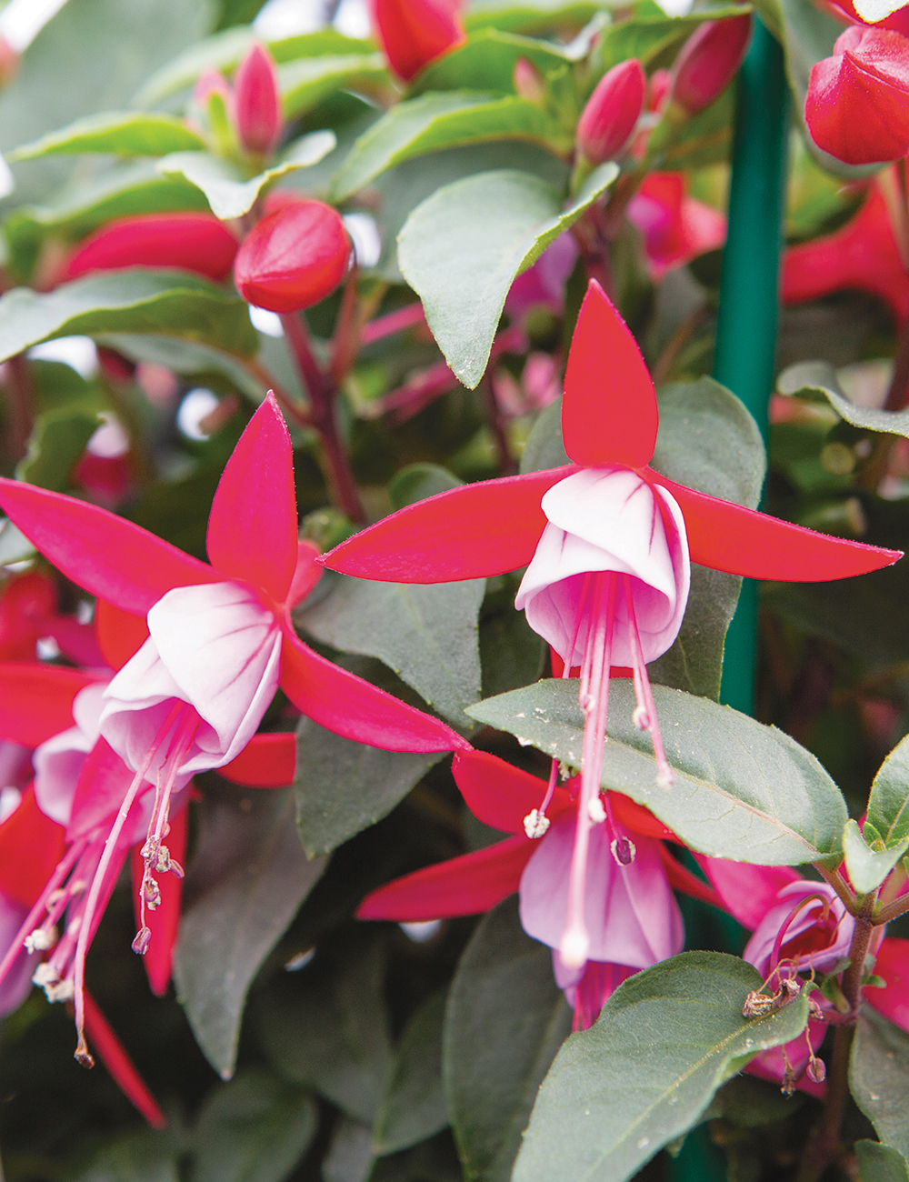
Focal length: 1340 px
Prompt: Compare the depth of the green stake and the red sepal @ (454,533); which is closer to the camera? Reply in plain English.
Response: Closer: the red sepal

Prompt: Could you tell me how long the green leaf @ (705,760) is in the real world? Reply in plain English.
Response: It measures roughly 5.8 cm.

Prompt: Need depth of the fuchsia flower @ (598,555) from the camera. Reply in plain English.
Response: I'd estimate 19.6 cm.

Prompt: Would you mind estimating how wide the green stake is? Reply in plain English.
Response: Looks like 1.0 cm.

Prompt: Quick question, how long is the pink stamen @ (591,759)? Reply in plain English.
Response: About 5.6 cm, I think.

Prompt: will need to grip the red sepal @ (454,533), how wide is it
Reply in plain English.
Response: Looks like 1.4 cm.

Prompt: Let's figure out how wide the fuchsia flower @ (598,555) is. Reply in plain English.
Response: Close to 8.8 cm.

